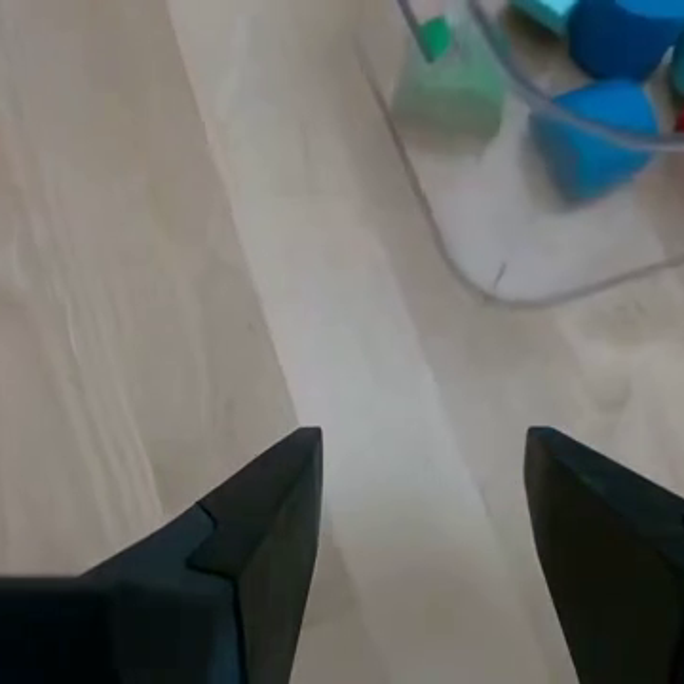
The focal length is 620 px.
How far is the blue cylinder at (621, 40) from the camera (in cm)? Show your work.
Actual size ~ 3.8 cm
Edges: (569, 40), (677, 40)
Apparent size = 677 - 569 = 108 px
Distance from the camera = focal length * actual size / apparent size = 620 * 3.8 / 108 = 21.8 cm
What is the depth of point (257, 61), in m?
0.241
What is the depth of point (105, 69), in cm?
23.8
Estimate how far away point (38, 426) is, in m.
0.195
